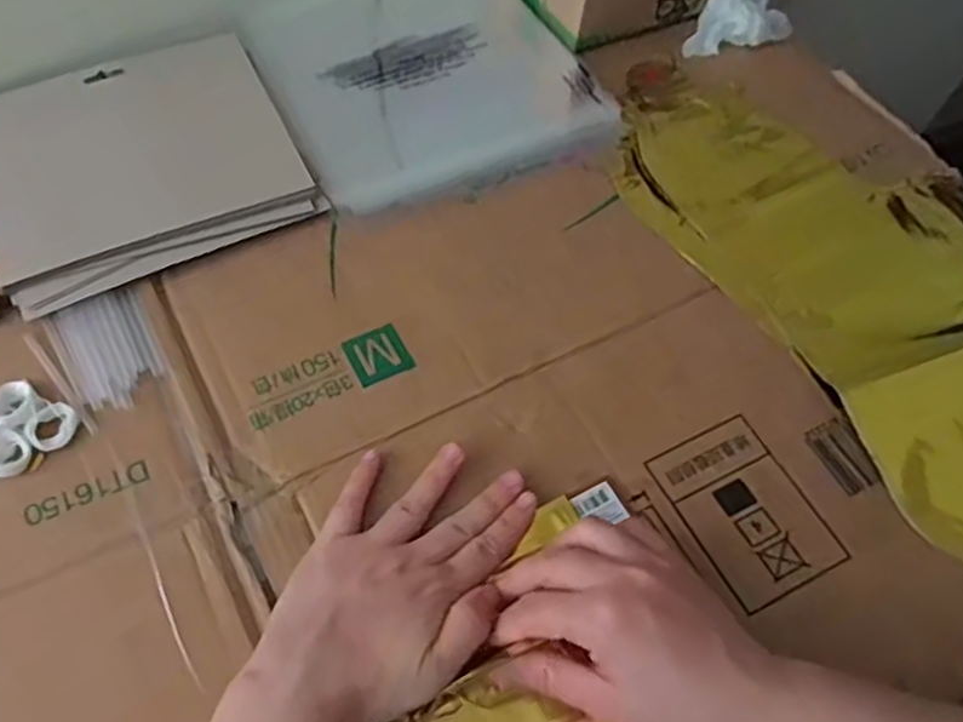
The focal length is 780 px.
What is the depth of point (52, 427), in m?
0.413
